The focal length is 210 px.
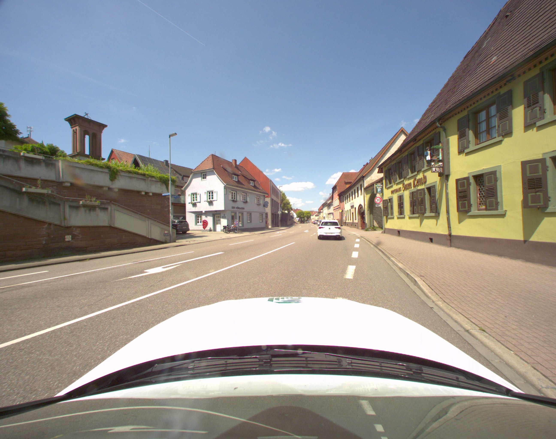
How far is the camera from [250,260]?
308 inches

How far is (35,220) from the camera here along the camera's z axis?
9613 millimetres

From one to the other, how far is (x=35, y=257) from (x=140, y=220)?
503 cm

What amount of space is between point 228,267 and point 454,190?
9.92m

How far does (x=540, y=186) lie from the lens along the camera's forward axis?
5945 mm

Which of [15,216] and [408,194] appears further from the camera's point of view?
[408,194]

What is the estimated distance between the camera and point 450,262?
6.60 metres

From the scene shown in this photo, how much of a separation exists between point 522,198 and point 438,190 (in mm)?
4042

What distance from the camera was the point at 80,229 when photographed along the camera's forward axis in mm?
11125

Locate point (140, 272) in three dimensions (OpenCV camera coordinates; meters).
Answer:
(-4.31, 1.62, 6.34)

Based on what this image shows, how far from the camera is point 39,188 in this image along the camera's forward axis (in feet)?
38.2

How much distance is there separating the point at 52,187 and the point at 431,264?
19091 mm

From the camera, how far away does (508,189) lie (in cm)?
693

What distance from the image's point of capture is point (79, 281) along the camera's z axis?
537 cm

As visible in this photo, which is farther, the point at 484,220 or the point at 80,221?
the point at 80,221

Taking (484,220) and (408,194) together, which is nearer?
(484,220)

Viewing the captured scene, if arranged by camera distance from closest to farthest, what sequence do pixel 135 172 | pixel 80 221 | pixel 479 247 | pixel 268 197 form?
1. pixel 479 247
2. pixel 80 221
3. pixel 135 172
4. pixel 268 197

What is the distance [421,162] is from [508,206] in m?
5.39

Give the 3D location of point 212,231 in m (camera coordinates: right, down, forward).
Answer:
(-8.79, 1.64, 26.36)

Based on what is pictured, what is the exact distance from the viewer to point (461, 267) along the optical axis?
5947mm

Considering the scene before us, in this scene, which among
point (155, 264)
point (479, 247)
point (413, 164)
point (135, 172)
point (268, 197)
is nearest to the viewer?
point (155, 264)

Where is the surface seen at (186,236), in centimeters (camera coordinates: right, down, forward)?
(-958, 184, 2084)

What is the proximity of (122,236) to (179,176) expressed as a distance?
24.8m
